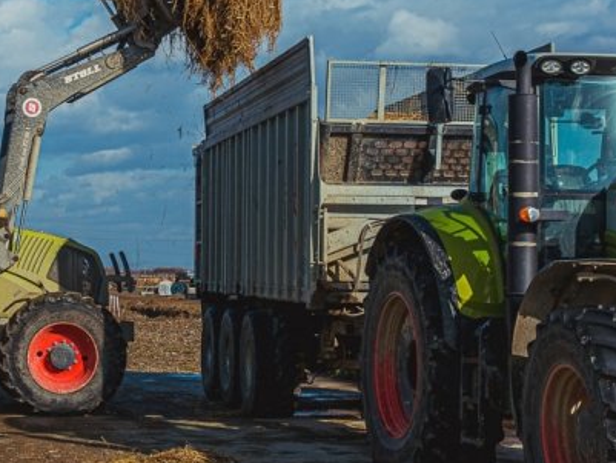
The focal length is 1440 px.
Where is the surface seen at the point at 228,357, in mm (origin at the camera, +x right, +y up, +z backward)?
(-915, -1439, -16581)

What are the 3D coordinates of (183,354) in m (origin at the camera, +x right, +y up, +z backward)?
(-2.18, -2.15, -25.30)

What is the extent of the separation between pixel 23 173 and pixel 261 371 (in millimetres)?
3567

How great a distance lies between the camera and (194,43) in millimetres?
15637

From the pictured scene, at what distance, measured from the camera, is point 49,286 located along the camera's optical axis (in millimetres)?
15509

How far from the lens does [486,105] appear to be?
9940 millimetres

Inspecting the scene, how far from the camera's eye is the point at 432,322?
376 inches

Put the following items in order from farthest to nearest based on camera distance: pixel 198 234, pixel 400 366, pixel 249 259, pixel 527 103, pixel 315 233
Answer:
pixel 198 234 > pixel 249 259 > pixel 315 233 > pixel 400 366 > pixel 527 103

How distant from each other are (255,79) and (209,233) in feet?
11.4

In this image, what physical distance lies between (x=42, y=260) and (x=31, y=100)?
5.91 ft

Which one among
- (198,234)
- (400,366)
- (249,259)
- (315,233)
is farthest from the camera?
(198,234)

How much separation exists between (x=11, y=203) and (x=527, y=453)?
9.18m

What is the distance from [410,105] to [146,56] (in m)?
3.62

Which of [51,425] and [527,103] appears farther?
[51,425]

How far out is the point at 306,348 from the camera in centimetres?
1475

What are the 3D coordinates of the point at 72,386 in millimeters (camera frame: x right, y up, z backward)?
(-2419, -1597, -14870)

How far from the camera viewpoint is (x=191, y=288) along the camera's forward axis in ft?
66.1

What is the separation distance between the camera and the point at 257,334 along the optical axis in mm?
15054

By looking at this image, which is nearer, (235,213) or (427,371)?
(427,371)

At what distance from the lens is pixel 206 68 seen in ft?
51.6

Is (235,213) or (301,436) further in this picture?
(235,213)

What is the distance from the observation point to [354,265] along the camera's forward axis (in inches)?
515

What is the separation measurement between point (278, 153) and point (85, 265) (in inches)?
118
